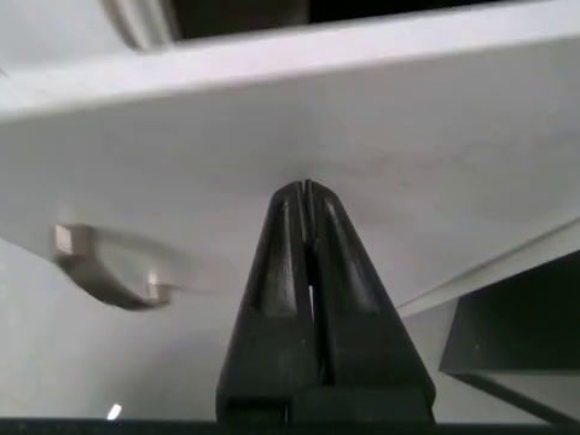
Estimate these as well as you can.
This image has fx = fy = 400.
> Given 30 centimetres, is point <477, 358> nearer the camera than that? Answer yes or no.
no
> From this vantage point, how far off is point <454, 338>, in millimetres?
899 millimetres
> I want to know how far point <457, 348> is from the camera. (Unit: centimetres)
86.4 centimetres
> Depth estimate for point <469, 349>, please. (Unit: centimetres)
81.3 centimetres
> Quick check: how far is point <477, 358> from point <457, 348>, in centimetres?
10.4 centimetres
